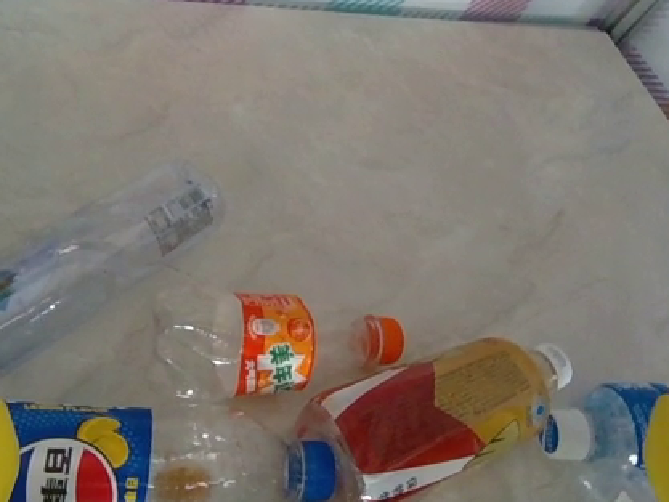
end effector lateral offset to the pepsi bottle at (85, 477): Left 10.2 centimetres
forward reach from the fingertips to the pepsi bottle at (85, 477): 11.9 centimetres
the pepsi bottle at (85, 477) vertical offset from gripper line, gripper frame: Down 15.3 centimetres
